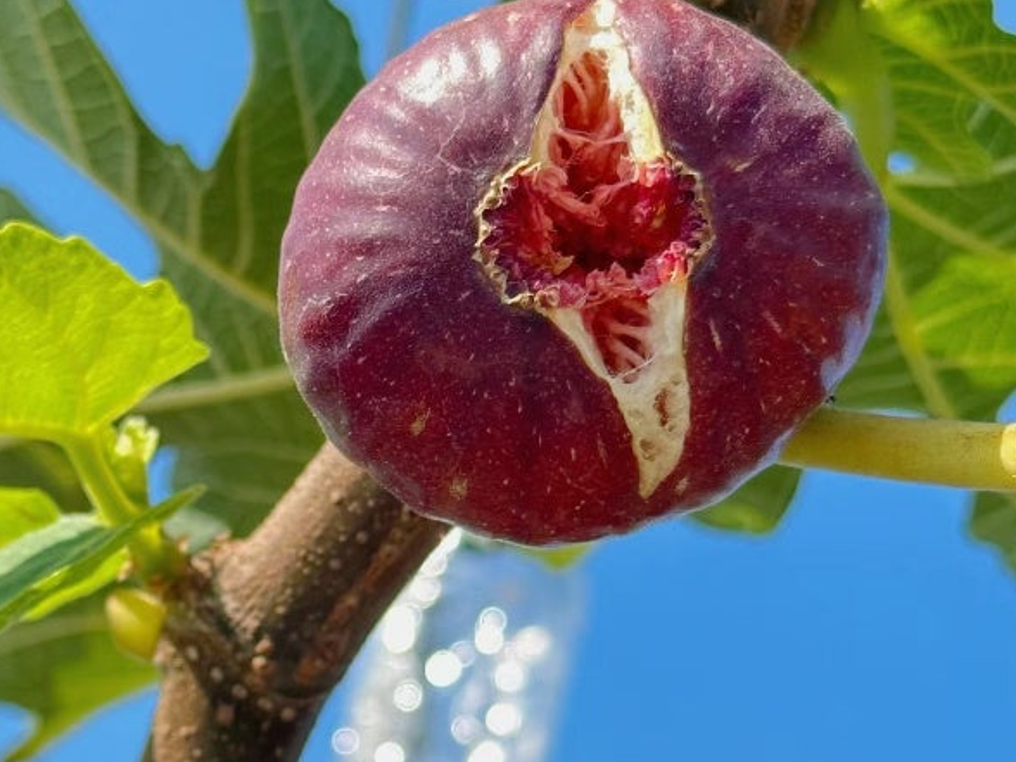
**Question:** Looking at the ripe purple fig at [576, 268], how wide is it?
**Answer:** 48 mm

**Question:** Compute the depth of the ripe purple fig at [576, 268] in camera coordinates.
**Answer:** 215 mm

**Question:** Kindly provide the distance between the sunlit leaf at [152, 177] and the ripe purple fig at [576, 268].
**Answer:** 123 mm

